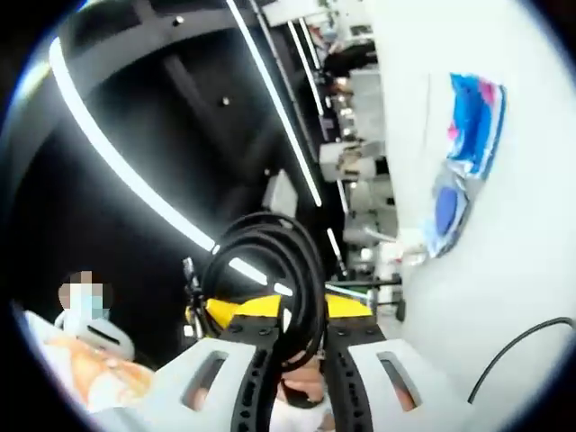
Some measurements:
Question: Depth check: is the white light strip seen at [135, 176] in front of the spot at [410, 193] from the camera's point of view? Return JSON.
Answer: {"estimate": false}

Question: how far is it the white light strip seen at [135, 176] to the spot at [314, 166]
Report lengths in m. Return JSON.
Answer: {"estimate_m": 4.12}

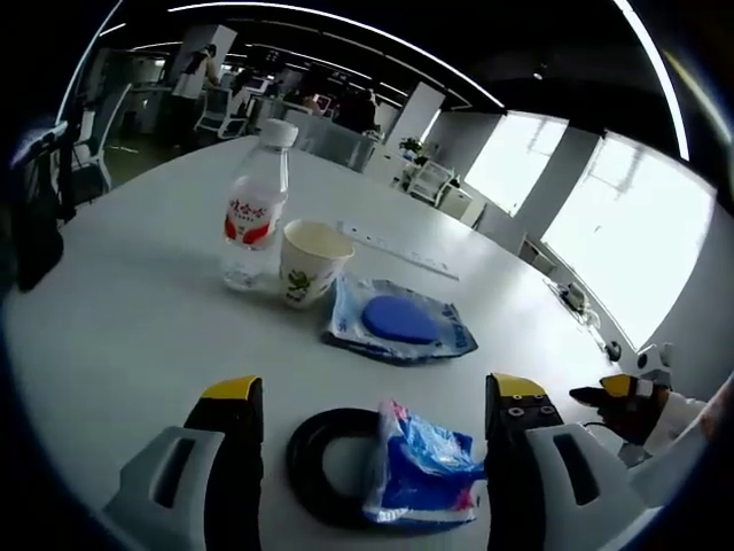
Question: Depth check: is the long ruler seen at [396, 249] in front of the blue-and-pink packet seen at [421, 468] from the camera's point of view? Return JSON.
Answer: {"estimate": false}

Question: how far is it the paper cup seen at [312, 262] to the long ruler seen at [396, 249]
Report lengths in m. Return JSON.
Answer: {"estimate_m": 0.31}

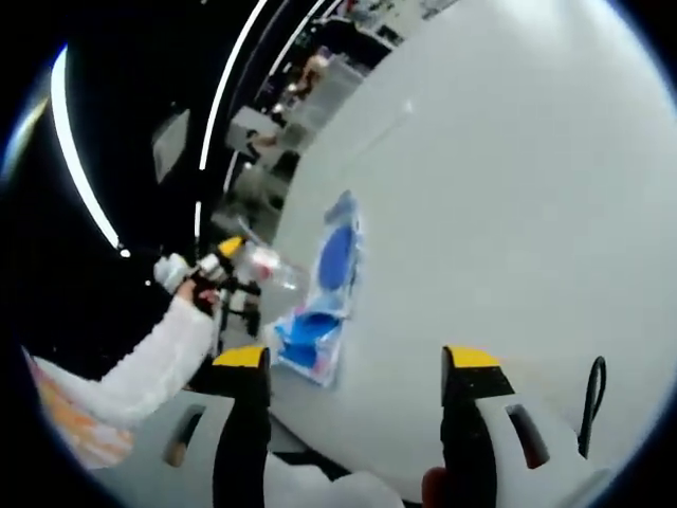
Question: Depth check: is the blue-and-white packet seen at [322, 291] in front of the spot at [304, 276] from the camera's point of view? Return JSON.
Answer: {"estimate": true}

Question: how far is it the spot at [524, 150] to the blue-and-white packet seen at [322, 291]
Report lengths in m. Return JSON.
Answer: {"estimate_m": 0.34}

